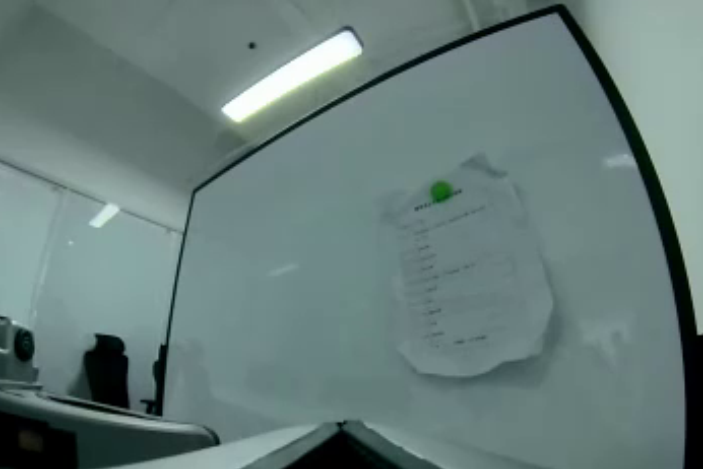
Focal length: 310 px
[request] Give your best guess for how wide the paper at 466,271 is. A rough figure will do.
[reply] I'd say 21 centimetres.
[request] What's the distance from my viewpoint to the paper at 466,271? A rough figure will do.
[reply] Depth: 40 centimetres.
